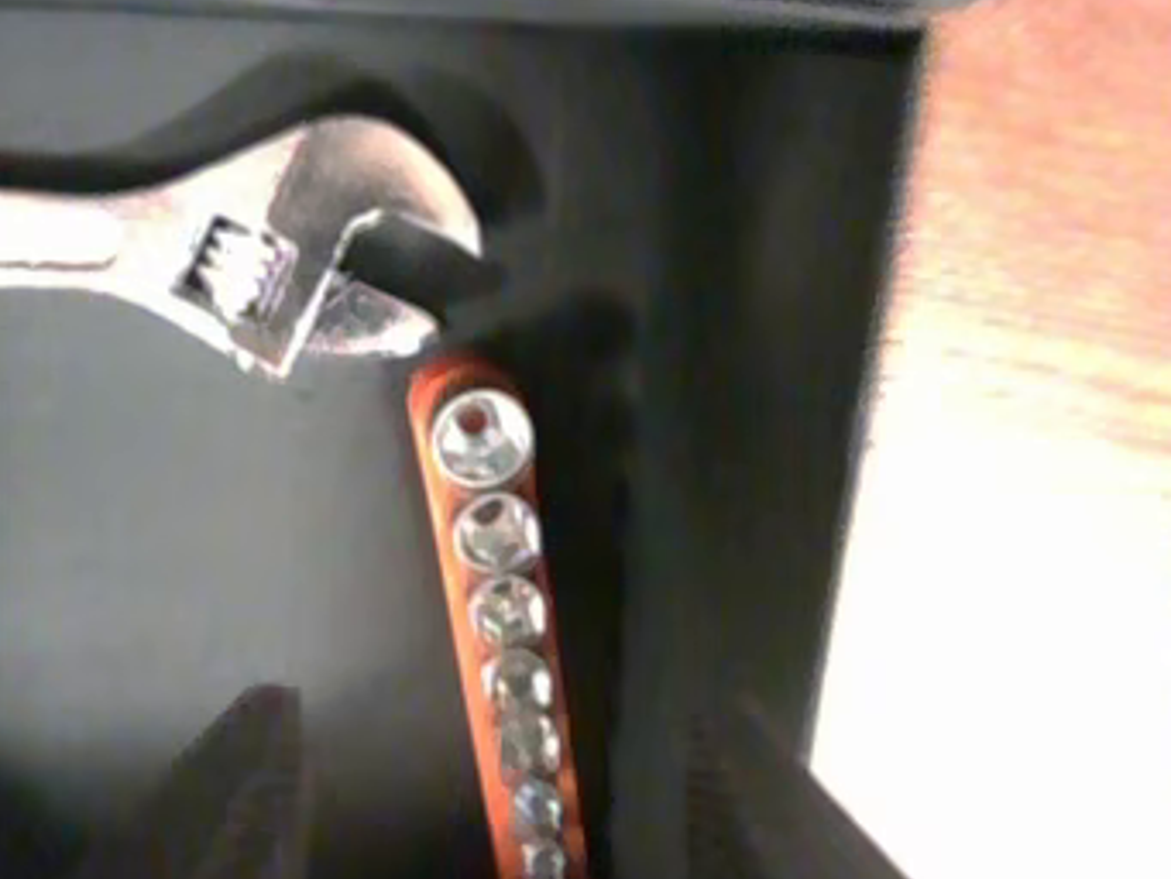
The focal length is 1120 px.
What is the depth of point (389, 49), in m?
0.175
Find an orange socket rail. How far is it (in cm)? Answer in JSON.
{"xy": [458, 389], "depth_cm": 18.1}
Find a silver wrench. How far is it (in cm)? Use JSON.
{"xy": [214, 245], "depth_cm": 17.1}
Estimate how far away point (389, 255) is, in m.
0.184
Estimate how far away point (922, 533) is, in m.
0.218
